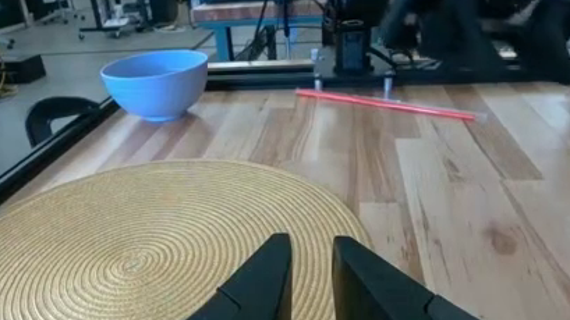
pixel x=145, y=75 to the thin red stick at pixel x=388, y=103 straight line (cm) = 37.4
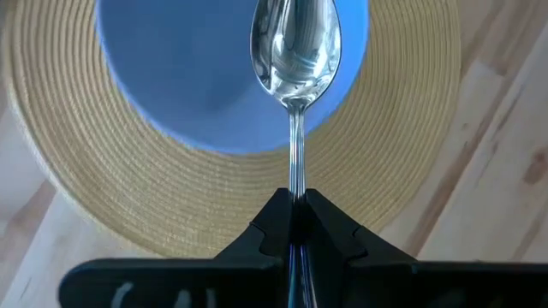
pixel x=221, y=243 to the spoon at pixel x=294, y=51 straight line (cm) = 19.1
